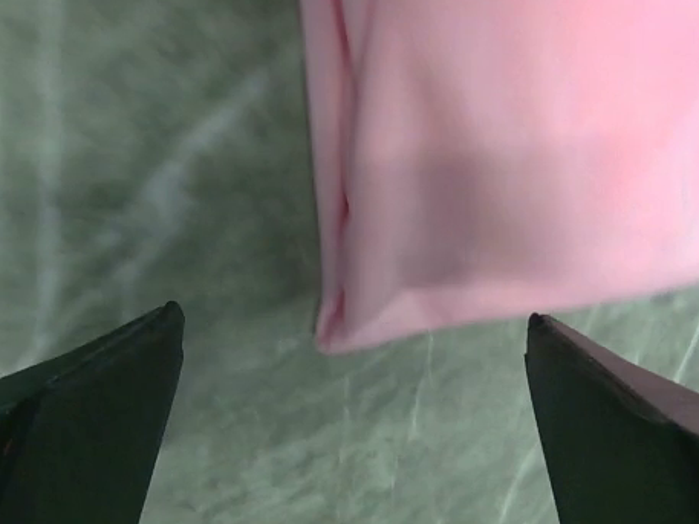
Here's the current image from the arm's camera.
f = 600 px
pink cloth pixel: <578, 112>
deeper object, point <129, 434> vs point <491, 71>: Point <491, 71>.
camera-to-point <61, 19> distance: 136 millimeters.
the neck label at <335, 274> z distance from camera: Neck label not visible.
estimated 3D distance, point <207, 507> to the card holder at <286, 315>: Not visible.
